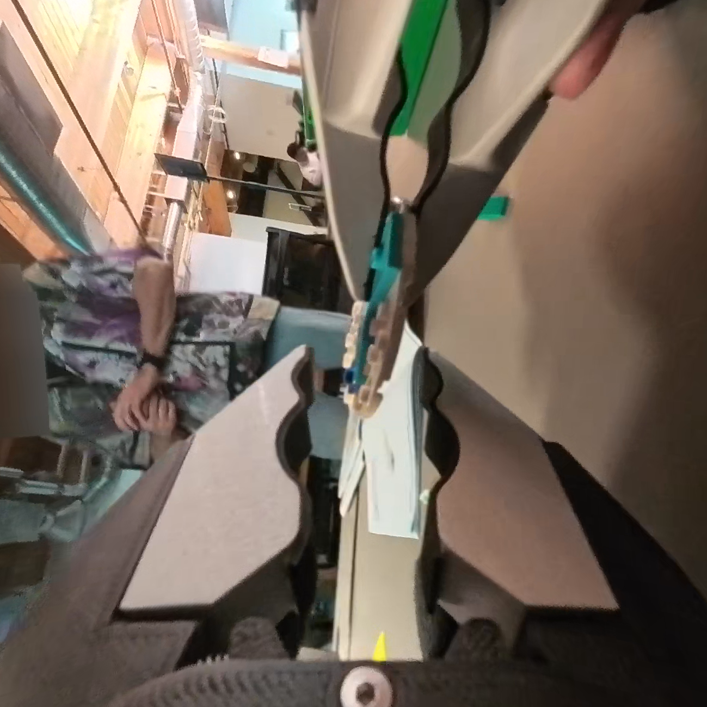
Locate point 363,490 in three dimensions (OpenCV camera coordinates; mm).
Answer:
(13, 161, 489)

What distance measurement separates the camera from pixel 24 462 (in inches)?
162.61

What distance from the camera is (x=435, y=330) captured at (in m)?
0.278

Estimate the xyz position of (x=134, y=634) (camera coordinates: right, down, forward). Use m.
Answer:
(-0.030, 0.039, 0.057)

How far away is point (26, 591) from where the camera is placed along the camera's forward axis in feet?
11.489

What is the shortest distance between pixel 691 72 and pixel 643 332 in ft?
0.192

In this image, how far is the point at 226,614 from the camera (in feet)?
0.198

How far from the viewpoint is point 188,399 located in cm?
110.2

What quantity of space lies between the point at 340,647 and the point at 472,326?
0.498 m

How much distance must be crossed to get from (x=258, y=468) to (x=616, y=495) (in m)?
0.086

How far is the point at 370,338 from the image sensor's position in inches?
4.58

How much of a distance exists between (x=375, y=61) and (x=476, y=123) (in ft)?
0.088

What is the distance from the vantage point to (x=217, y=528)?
2.87 inches

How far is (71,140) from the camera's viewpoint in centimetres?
458.5

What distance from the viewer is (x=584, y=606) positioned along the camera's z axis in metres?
0.058

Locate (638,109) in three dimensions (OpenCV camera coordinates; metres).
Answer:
(0.075, -0.063, 0.119)
